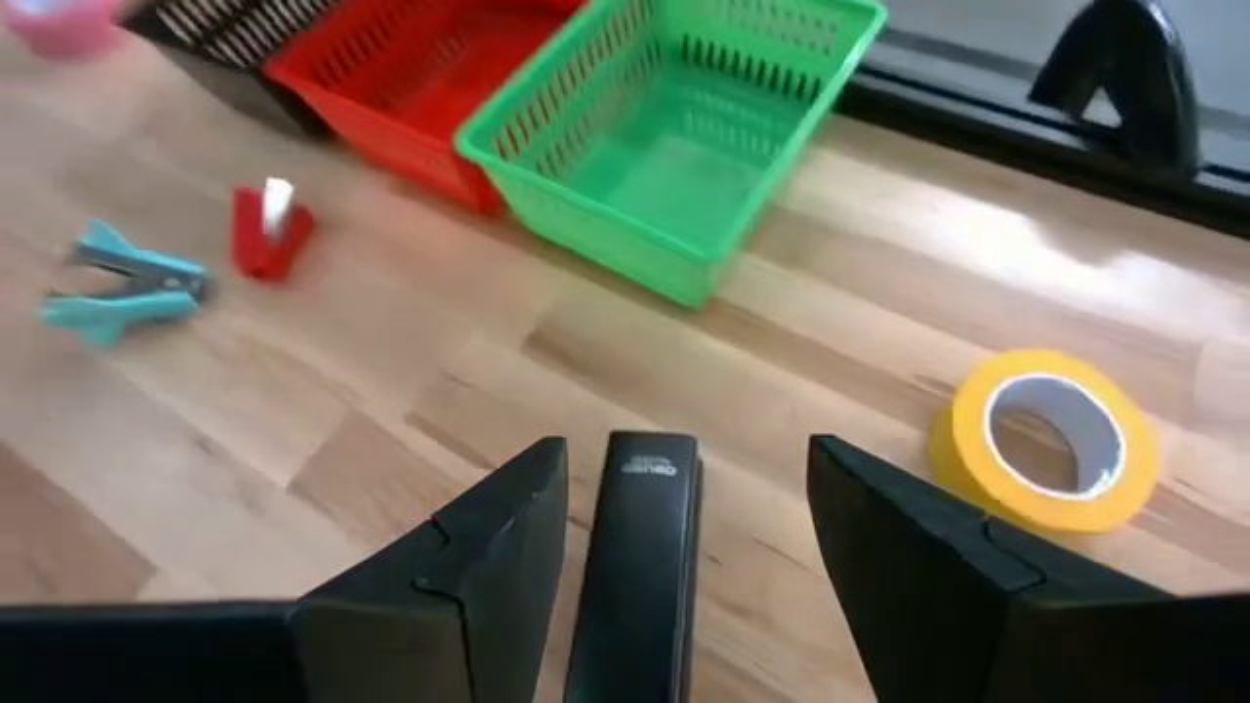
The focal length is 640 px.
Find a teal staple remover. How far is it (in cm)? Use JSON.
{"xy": [168, 280], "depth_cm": 28.1}
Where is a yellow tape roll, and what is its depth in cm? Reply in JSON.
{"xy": [1047, 440], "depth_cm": 22.2}
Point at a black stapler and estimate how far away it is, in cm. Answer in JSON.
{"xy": [645, 537], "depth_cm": 18.0}
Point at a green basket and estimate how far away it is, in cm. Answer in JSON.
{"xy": [672, 118], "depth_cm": 31.2}
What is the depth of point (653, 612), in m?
0.169
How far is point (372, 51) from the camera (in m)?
0.297
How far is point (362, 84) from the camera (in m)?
0.298
